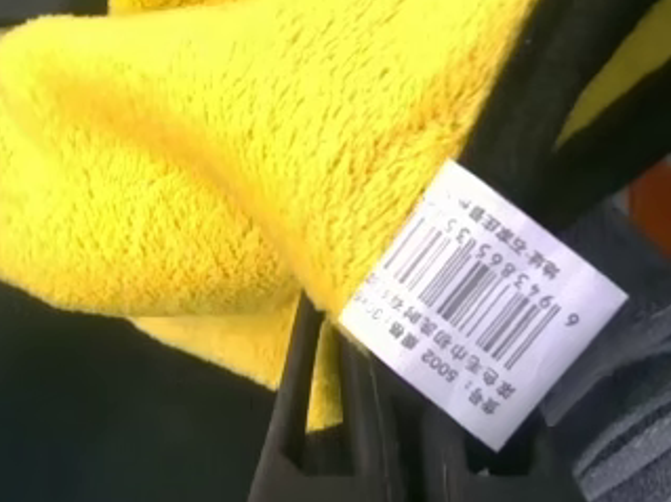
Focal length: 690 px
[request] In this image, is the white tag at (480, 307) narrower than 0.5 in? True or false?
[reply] false
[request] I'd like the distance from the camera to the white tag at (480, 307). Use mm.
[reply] 78
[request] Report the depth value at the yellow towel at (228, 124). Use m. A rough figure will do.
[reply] 0.11
